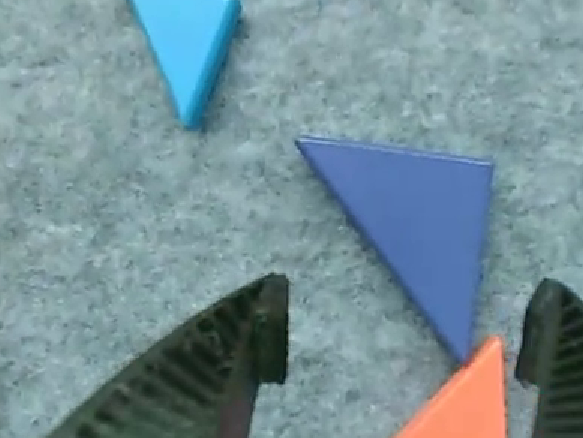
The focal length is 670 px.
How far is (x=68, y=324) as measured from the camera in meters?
0.18

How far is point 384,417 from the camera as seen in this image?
0.544 feet

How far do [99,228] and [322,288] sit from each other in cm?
5.9

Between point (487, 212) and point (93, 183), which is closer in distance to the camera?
point (487, 212)

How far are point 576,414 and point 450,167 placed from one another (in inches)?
2.87

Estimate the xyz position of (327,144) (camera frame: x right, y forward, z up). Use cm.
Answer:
(0.8, 15.8, 1.7)

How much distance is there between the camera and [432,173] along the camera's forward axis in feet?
0.51

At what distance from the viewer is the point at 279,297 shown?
12.1cm

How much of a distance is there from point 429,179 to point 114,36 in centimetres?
9.0

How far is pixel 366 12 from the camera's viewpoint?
0.546 feet

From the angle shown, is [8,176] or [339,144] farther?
[8,176]

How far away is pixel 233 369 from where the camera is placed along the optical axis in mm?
103

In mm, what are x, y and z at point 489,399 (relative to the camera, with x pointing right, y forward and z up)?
(45, 154, -41)

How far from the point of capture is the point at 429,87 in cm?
16.4

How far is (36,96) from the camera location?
180mm

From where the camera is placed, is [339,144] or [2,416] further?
[2,416]

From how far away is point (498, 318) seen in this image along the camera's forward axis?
0.530 ft

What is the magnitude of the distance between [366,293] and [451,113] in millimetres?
49

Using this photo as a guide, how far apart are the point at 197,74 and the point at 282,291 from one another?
0.07 meters

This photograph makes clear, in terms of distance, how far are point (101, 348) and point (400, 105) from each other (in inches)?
3.82

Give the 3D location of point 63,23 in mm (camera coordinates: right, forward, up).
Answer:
(-60, 179, 52)
